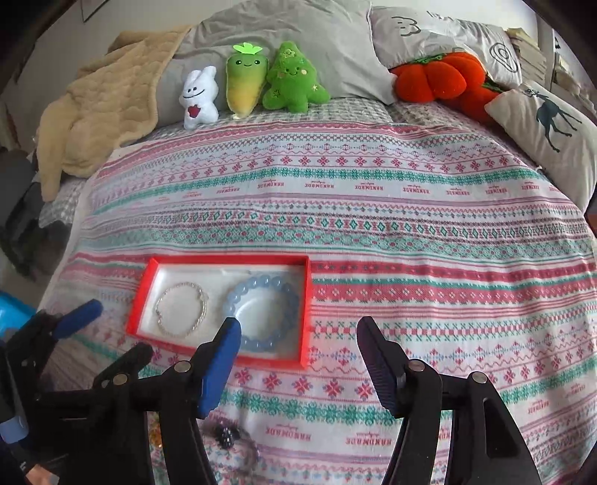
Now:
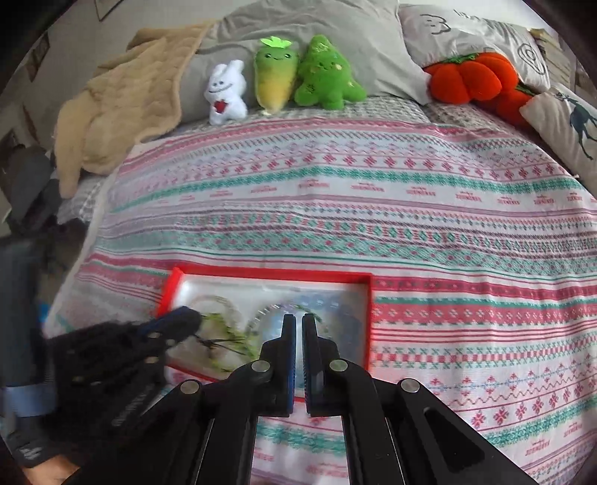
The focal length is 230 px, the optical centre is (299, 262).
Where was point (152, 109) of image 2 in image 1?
[130, 114]
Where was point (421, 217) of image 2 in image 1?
[367, 209]
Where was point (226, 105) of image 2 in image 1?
[199, 109]
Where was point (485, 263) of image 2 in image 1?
[427, 248]
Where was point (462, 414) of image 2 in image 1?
hidden
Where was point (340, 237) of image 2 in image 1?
[290, 229]
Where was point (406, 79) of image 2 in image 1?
[371, 80]
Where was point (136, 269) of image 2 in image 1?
[117, 264]
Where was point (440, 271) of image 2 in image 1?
[380, 256]
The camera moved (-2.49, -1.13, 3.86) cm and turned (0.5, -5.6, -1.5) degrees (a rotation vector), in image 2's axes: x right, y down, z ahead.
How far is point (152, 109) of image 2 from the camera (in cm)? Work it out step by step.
Same point in image 1: (130, 114)
Lens distortion: too large to triangulate
Estimated depth ≈ 52.0 cm
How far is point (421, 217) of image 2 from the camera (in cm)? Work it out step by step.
Same point in image 1: (367, 209)
Lens distortion: too large to triangulate
Estimated depth ≈ 24.4 cm
